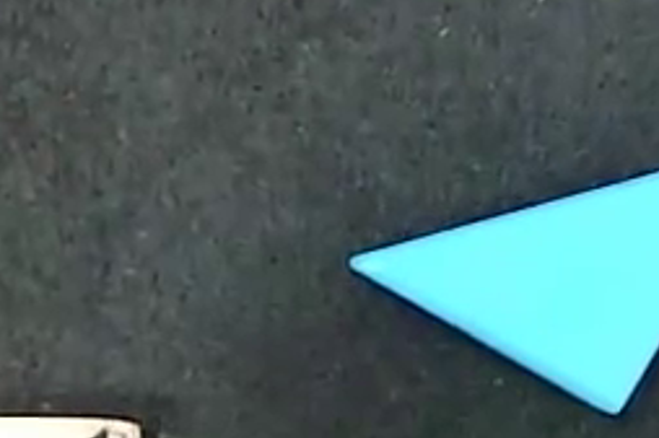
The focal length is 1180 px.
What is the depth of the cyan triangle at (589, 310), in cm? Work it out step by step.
Physical size ≈ 2.6 cm
Edge pixels: (558, 197), (618, 412)
Size in the image = √((618 − 558)² + (412 − 197)²) = 223 px
Distance = focal length × physical size / size in the image = 1180 × 2.6 / 223 = 13.8 cm
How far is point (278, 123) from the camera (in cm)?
13.8
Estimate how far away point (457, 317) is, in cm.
13.7
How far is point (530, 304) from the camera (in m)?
0.14
